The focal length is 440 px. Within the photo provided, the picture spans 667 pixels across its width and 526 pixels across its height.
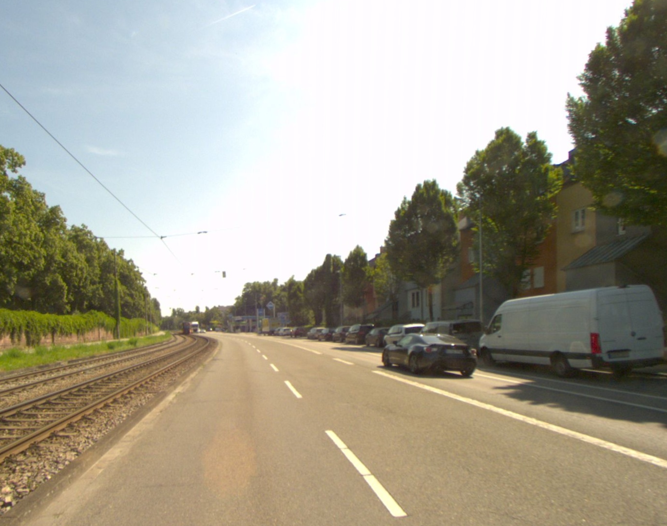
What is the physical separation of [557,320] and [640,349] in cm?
220

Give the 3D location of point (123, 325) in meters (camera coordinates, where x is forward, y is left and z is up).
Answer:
(58.60, 30.36, -8.61)

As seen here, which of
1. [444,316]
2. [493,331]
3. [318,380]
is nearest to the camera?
[318,380]

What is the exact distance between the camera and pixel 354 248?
2266 inches

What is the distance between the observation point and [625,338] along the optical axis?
539 inches

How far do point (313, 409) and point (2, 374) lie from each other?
38.9 feet

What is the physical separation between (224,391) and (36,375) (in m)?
8.22

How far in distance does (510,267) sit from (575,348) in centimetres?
1331

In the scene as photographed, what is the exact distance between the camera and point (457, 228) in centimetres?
3641

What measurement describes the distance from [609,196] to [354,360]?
10598 mm

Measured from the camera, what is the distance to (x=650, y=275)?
21403mm

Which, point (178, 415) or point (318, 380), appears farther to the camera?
point (318, 380)

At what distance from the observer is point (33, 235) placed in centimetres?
3124

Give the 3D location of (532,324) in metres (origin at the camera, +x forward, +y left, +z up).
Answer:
(16.59, -6.45, -2.22)

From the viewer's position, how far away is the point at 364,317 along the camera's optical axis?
55.4 metres

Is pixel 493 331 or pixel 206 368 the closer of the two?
pixel 206 368

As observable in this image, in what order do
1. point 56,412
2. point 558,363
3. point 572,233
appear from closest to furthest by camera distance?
point 56,412 → point 558,363 → point 572,233

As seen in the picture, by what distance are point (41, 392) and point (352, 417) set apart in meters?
8.62

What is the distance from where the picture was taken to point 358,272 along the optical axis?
5491 cm

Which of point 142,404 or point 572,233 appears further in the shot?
point 572,233

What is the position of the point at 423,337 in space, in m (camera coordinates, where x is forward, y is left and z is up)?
(25.76, -4.67, -4.29)

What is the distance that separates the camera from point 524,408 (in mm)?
8924

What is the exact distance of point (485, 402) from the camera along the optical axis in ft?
31.1
